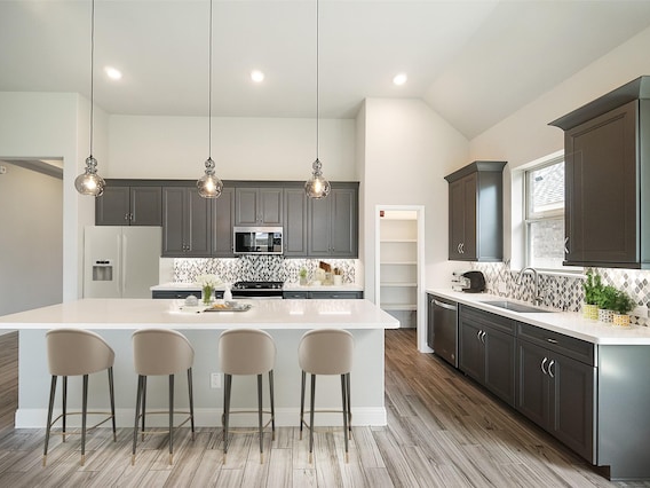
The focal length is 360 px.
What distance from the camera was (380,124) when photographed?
5.56 metres

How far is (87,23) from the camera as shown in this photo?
385 centimetres

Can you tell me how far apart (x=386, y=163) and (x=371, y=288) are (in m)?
1.92

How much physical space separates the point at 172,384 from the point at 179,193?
154 inches

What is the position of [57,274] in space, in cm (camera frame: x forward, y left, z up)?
(750, 567, -64)

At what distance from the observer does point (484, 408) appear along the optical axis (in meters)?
3.56

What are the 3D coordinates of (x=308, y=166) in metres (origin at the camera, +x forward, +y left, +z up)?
(6.32, 0.30, 1.35)

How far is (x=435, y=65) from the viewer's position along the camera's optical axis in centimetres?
464

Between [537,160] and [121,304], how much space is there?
15.3 feet

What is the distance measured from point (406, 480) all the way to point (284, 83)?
15.6 feet

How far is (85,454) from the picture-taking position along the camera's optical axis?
8.68 ft

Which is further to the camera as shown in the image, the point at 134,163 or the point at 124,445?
the point at 134,163

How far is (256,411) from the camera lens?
2998 millimetres

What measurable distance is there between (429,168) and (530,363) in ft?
10.8

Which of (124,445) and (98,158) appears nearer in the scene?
(124,445)

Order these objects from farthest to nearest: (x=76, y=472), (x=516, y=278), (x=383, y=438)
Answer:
(x=516, y=278) → (x=383, y=438) → (x=76, y=472)

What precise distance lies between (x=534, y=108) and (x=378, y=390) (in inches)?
139

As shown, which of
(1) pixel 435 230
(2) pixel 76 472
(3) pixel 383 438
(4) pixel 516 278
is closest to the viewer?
(2) pixel 76 472

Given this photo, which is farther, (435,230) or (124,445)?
(435,230)

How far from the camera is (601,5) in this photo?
2845 mm

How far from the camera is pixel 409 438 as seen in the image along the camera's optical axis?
2949 mm

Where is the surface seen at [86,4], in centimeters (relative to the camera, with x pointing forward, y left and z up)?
(359, 242, 243)

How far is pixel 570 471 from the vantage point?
99.9 inches
